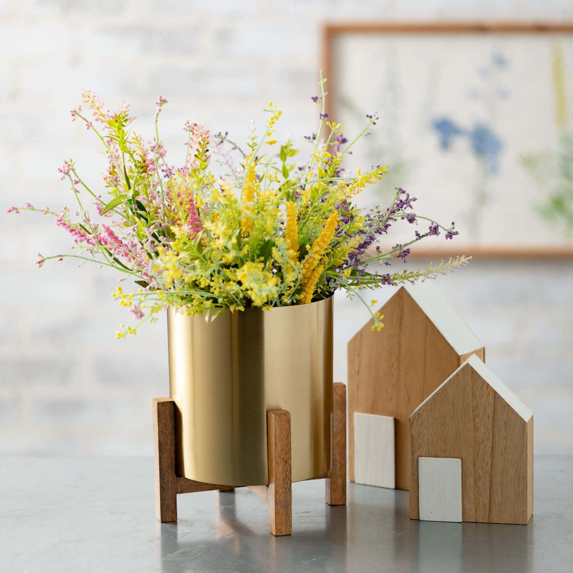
Operator: What depth would a depth sensor at the camera report for the small wooden house at (399,379)?
Robot: 110.8 cm
Operator: What depth would a depth sensor at the camera report for the point at (464,454)?
Robot: 101.4 cm
Operator: Less than 49 cm from the camera: is that where the gold cylindrical pot at (249,388) is? Yes or no?
Robot: No
Operator: camera to the flower arrangement at (234,220) distance pls
Robot: 95.2 cm
Operator: Can you estimate how far the flower arrangement at (234,220) is from the wooden stand leg at (164,459)?
Robot: 23.2 cm
Operator: what is distance of the wooden plant stand at (275,464) to the camera
Robot: 99.2 cm
Operator: Please tell me the depth of the wooden stand leg at (164,459) as seen from the camera.
Robot: 103.4 cm
